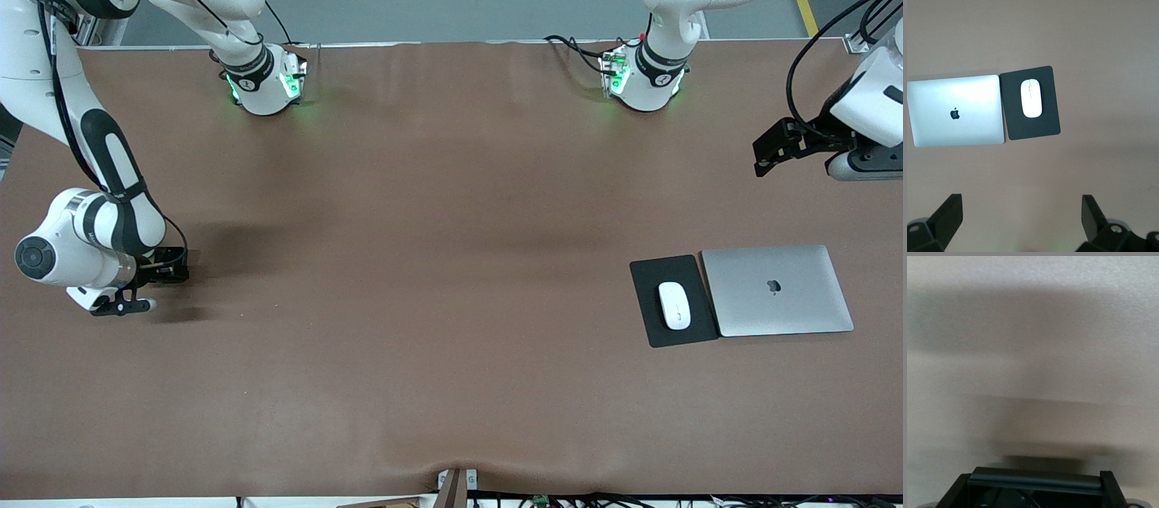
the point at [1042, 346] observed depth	13.6 centimeters
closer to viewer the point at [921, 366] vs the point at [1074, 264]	the point at [1074, 264]
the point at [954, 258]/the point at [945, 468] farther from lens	the point at [945, 468]
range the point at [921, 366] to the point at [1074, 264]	9.6 centimeters
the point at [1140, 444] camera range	14.8 centimeters
